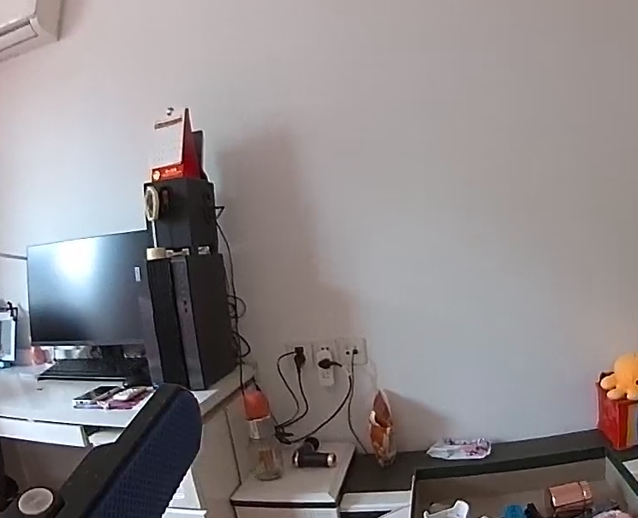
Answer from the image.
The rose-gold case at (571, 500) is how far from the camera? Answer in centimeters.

54.1 cm

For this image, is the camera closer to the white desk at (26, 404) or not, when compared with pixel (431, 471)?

No

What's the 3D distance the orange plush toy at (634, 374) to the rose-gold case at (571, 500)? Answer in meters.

0.956 m

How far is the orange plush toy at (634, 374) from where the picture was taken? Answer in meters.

1.290 m

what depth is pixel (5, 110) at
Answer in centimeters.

196.2 cm

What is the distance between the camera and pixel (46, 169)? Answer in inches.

74.8 in

